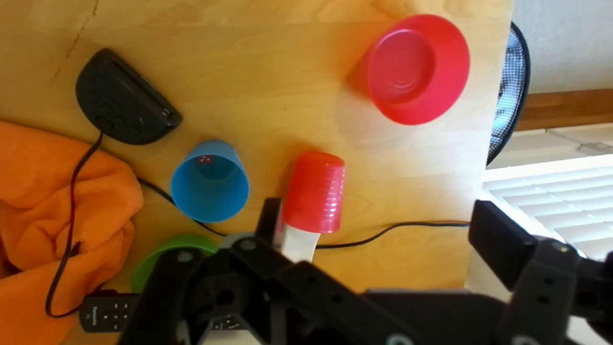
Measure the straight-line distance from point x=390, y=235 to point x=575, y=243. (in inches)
That's roughly 12.8 inches.
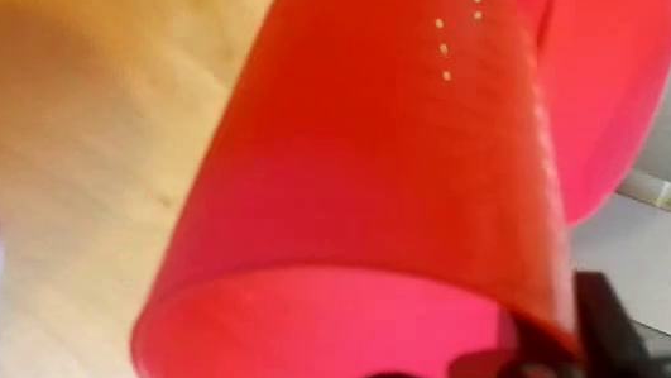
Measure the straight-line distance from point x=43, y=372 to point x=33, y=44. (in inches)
That's roughly 3.0 inches.
